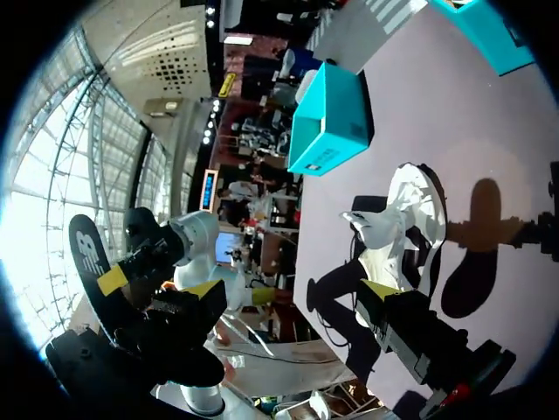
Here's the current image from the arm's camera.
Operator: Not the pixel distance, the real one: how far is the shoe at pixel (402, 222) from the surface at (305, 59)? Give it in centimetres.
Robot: 324.8 centimetres.
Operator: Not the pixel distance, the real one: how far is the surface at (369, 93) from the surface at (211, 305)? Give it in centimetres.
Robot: 62.0 centimetres.
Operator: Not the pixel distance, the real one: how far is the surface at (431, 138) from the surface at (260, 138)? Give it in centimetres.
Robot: 468.3 centimetres.
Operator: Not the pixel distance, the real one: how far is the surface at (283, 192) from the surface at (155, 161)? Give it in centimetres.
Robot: 497.6 centimetres.
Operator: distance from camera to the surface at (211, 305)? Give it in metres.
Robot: 0.085 metres.
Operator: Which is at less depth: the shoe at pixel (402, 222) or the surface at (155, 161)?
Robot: The shoe at pixel (402, 222).
